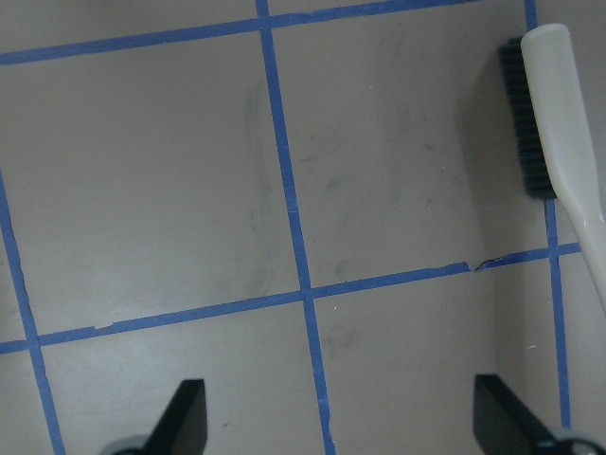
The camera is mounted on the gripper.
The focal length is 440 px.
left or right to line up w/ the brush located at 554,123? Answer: Right
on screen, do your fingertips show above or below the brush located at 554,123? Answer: Below
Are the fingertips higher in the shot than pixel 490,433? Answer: Yes
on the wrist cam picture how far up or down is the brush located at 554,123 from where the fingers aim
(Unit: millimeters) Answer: Up: 121 mm
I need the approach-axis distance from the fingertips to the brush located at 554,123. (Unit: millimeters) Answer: 202 mm
